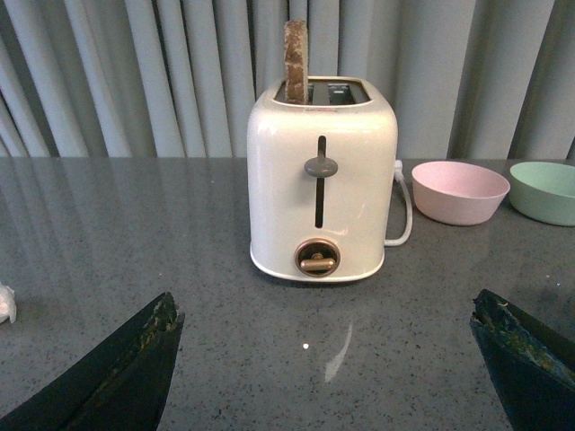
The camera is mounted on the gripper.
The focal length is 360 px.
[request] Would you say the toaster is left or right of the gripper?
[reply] Right, judging by the image.
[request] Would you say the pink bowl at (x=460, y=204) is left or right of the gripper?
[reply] Right, judging by the image.
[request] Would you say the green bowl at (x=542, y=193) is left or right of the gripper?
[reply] Right, judging by the image.
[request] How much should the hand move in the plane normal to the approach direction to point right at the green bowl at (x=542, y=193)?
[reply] You'd move 29.8 cm right and 11.6 cm down.
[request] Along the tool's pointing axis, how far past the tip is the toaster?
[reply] Roughly 18.0 cm.
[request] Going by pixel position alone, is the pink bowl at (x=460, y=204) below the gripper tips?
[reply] No.
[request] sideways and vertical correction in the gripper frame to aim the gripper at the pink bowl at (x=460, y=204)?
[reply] The gripper should go 19.3 cm right and 12.2 cm down.
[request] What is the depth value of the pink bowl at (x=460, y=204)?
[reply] Roughly 41.7 cm from the viewpoint.
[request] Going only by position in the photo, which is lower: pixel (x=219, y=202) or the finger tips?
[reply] In the photo, the finger tips appear lower than pixel (x=219, y=202).
